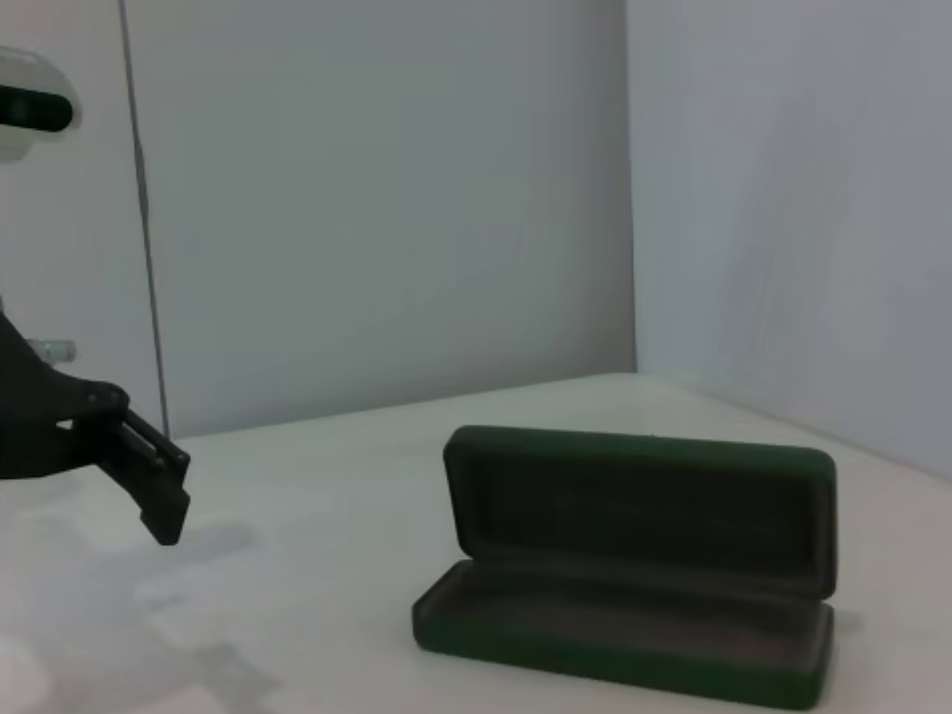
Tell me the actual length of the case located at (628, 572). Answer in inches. It comes to about 6.4 in.
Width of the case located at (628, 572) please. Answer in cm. 10.4 cm, roughly.
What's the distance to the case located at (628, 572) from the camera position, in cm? I'd estimate 52.8 cm.
